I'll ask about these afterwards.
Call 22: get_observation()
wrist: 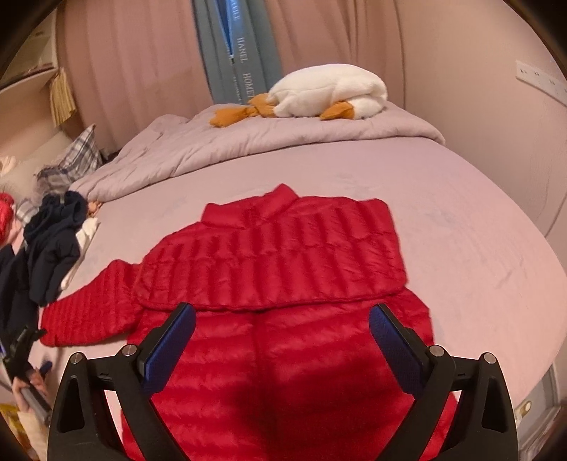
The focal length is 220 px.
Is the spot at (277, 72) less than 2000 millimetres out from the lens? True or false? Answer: true
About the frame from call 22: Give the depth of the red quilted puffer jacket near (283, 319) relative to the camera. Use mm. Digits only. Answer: 242
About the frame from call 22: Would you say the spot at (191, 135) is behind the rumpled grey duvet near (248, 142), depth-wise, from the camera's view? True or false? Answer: true
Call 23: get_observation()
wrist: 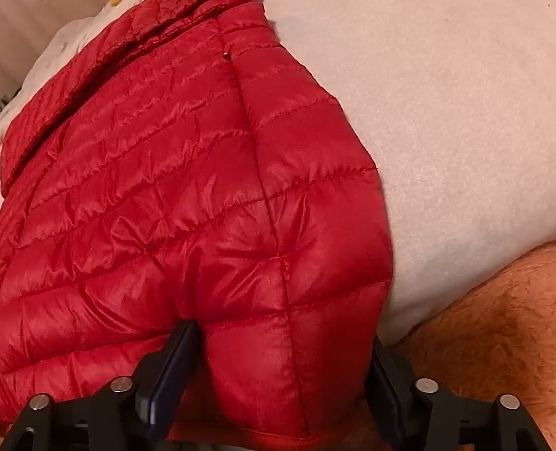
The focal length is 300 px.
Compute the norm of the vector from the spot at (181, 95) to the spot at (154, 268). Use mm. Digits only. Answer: 102
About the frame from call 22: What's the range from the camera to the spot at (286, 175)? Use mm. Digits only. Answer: 530
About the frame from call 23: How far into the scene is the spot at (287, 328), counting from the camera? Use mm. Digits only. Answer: 79
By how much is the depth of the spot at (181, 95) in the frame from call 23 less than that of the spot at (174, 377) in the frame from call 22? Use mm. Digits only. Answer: 44
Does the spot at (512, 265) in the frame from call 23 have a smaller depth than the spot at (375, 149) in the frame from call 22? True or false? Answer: true
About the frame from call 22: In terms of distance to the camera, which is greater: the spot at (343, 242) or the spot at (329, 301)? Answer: spot at (343, 242)
